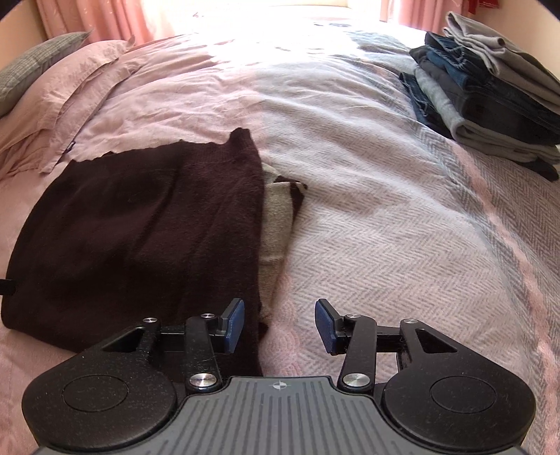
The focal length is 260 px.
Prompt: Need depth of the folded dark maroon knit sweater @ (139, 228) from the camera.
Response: Its depth is about 24.9 cm.

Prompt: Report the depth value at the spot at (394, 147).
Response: Maybe 30.0 cm.

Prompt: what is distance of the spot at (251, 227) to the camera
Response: It's about 23.0 cm away.

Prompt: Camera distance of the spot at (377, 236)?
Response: The depth is 23.7 cm.

